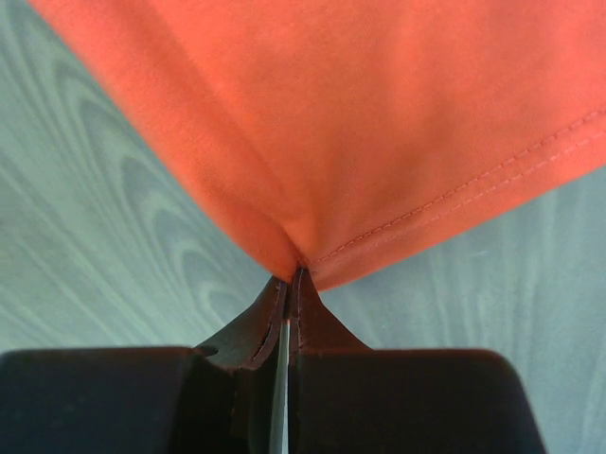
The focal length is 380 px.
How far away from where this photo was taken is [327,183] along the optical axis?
0.393ft

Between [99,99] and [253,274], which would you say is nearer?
[99,99]

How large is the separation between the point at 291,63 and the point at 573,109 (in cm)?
7.8

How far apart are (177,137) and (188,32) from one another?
0.03m

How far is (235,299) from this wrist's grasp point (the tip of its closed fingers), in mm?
29

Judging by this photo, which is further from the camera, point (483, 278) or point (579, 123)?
point (483, 278)

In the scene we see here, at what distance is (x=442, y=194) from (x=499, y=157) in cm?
1.9

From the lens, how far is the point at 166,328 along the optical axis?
17.6 cm

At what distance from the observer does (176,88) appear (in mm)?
104

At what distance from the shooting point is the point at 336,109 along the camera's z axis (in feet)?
0.35

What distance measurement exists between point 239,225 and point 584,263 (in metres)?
0.13

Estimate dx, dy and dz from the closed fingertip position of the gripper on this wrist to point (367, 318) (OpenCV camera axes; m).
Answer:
(0.033, 0.020, 0.017)

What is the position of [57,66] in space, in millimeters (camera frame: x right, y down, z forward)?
(-69, -46, 104)

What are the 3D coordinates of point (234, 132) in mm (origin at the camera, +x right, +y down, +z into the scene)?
(-21, -29, 112)

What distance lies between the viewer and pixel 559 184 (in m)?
0.12

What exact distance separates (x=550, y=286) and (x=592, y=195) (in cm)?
4.3

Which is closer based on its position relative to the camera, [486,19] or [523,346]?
[486,19]

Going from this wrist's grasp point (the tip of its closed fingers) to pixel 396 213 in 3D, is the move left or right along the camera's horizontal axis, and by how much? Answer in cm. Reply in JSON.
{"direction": "right", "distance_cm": 3.6}

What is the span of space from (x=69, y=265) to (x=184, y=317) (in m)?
0.05

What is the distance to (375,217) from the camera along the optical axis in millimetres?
127

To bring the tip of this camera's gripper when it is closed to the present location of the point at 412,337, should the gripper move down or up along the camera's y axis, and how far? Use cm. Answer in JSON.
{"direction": "down", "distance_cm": 3.1}

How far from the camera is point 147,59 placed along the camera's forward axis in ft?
0.33

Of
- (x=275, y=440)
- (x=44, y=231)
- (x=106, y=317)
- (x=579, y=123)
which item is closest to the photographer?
(x=275, y=440)

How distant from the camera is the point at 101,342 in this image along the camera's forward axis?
0.18 m

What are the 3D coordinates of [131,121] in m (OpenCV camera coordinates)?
(-0.052, -0.032, 0.111)

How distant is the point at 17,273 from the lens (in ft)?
0.51

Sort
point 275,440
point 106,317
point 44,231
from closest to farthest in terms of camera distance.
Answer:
point 275,440, point 44,231, point 106,317
